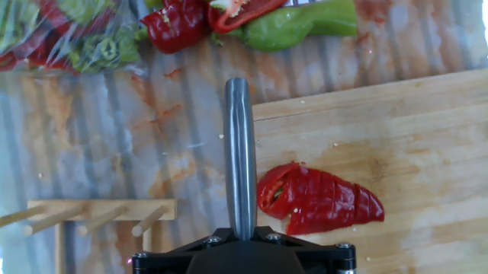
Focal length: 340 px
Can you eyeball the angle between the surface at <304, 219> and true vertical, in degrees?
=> 75
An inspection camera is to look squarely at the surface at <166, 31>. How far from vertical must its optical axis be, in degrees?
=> 33
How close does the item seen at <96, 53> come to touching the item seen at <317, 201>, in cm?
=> 18.7
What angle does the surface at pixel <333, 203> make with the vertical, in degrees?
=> 85
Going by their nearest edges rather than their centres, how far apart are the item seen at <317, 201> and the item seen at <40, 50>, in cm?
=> 22.3
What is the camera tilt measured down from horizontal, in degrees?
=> 88
